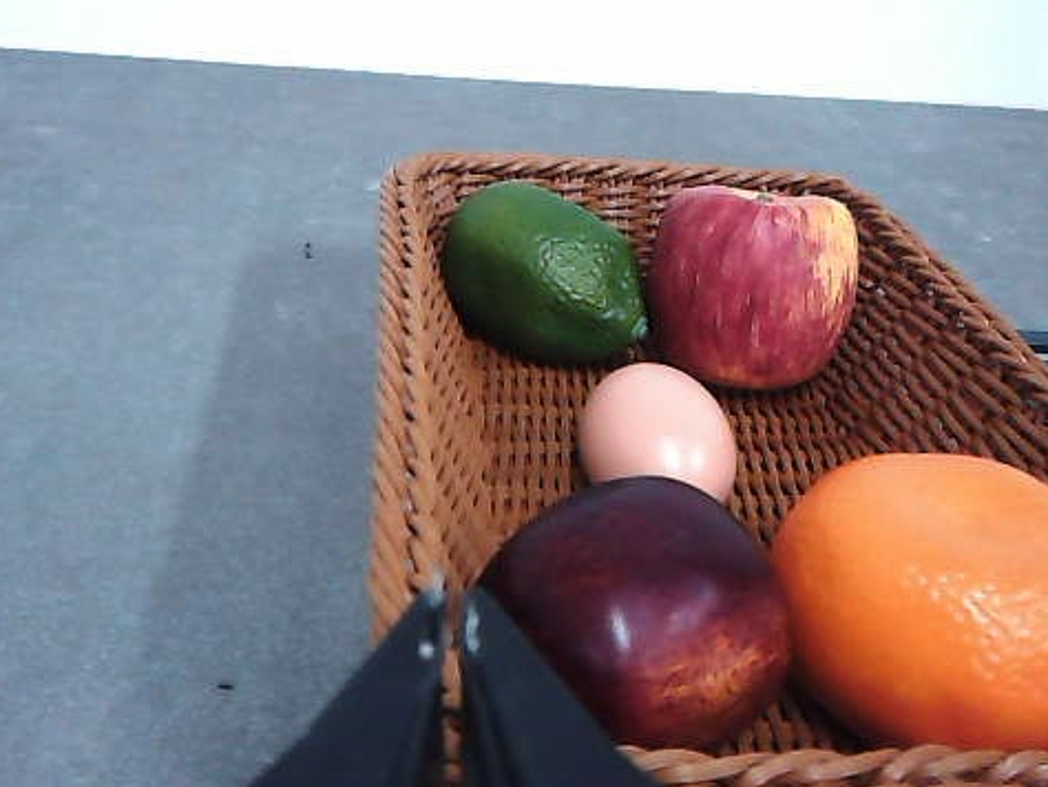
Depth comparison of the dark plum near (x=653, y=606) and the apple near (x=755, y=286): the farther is the apple.
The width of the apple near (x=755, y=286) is 68mm.
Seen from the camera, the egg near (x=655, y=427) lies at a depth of 284mm.
